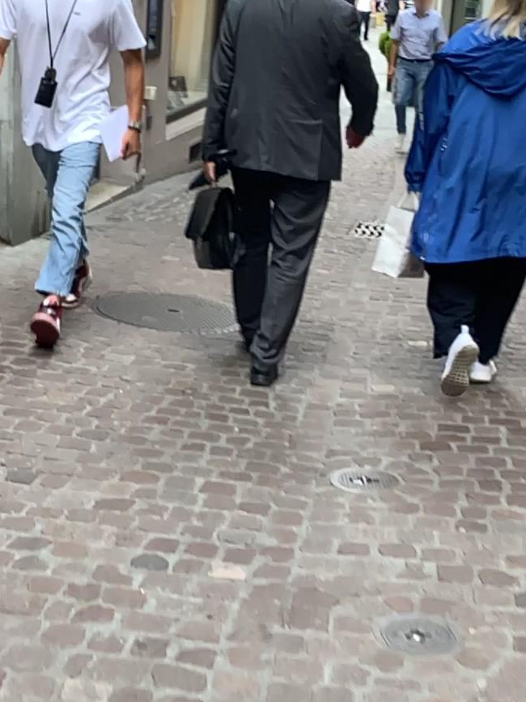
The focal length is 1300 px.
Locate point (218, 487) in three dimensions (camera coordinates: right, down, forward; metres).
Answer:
(-0.13, 0.39, 3.71)

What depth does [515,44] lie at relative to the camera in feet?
14.5

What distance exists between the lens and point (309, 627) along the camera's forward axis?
2923 mm

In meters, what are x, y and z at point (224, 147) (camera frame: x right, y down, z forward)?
(-0.14, -0.73, 4.66)

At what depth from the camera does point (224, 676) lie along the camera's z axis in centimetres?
269

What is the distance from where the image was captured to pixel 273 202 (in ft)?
15.2

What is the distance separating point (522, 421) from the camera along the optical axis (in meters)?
4.47

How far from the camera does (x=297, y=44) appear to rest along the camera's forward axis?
4.47 meters

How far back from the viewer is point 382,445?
416 cm

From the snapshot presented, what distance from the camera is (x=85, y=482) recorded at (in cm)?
367

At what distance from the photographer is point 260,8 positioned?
14.7 feet
